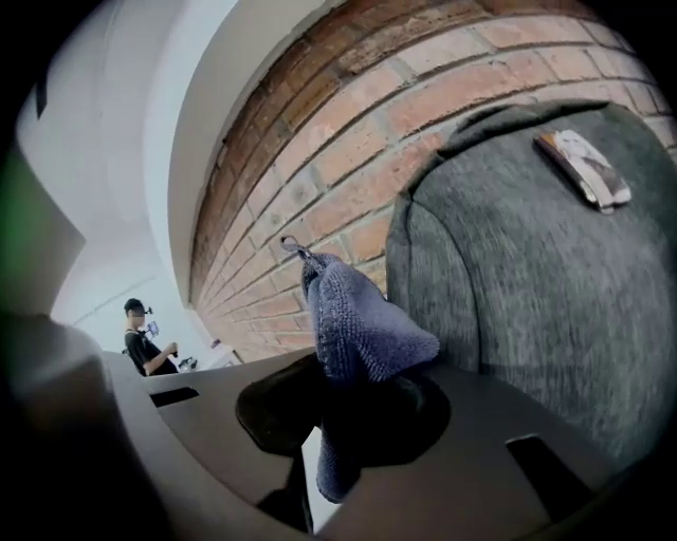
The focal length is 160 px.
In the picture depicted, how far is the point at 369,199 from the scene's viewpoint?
0.644 feet

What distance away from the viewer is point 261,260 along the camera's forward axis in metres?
0.365

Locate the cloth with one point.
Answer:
[360,327]

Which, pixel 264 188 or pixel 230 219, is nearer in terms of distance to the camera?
pixel 264 188

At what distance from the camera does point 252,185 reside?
28.6 centimetres

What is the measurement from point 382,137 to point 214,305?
4.048 ft

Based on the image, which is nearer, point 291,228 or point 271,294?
point 291,228

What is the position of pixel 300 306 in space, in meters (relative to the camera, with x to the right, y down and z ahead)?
(-0.103, 0.089, 0.357)

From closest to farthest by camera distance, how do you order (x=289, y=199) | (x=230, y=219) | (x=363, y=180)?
(x=363, y=180) < (x=289, y=199) < (x=230, y=219)

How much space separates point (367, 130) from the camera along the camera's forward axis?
0.161 metres

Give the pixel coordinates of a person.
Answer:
(143, 344)

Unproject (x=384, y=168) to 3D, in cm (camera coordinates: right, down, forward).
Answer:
(4.7, -12.1, 17.3)

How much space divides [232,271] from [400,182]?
22.29 inches

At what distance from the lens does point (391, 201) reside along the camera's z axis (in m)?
0.185

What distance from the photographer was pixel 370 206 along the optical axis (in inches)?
7.87

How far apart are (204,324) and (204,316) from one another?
70.7 centimetres

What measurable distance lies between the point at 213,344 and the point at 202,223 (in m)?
1.670

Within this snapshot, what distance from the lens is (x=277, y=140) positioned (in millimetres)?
218

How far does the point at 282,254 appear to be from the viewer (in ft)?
1.040
